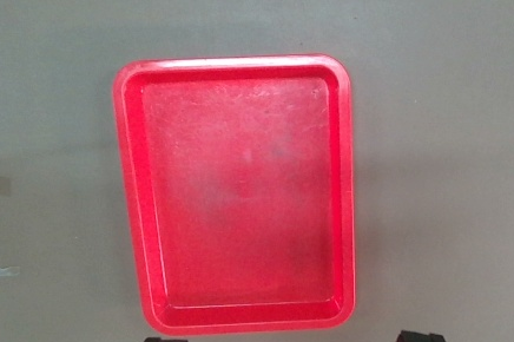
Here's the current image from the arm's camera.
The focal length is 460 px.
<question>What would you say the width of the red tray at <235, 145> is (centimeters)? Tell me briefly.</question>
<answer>Width-wise, the red tray at <235, 145> comes in at 26.1 cm.</answer>
